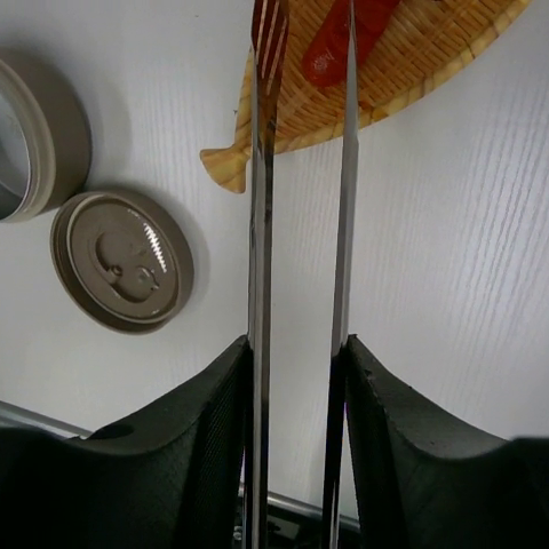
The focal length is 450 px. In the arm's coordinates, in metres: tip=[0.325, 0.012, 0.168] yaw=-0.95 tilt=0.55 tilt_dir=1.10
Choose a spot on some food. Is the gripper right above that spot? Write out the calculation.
Food: pixel (324, 62)
Going straight down, the gripper lands at: (365, 222)
Error right in the picture: about -0.023 m
Error up in the picture: about 0.091 m
Picture right, in the arm's axes = (cos(yaw), sin(yaw)) = (cos(-0.95), sin(-0.95)) = (0.582, -0.813)
Picture up, in the arm's axes = (-sin(yaw), cos(yaw)) = (0.813, 0.582)
Move = error right * picture right + error up * picture up = -0.023 * (0.582, -0.813) + 0.091 * (0.813, 0.582) = (0.061, 0.072) m
Target = tip + move = (0.325, 0.012) + (0.061, 0.072) = (0.386, 0.084) m
Length of the move = sqrt(0.061^2 + 0.072^2) = 0.094 m
Lined up (within 0.02 m)? 0.094 >= 0.02, so no
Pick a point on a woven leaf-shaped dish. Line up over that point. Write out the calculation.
Woven leaf-shaped dish: pixel (430, 39)
Going straight down, the gripper lands at: (365, 222)
Error right in the picture: about 0.029 m
Error up in the picture: about 0.103 m
Picture right, in the arm's axes = (cos(yaw), sin(yaw)) = (cos(-0.95), sin(-0.95)) = (0.582, -0.813)
Picture up, in the arm's axes = (-sin(yaw), cos(yaw)) = (0.813, 0.582)
Move = error right * picture right + error up * picture up = 0.029 * (0.582, -0.813) + 0.103 * (0.813, 0.582) = (0.101, 0.036) m
Target = tip + move = (0.325, 0.012) + (0.101, 0.036) = (0.426, 0.048) m
Length of the move = sqrt(0.101^2 + 0.036^2) = 0.107 m
Already lined up (within 0.02 m)? 0.107 >= 0.02, so no
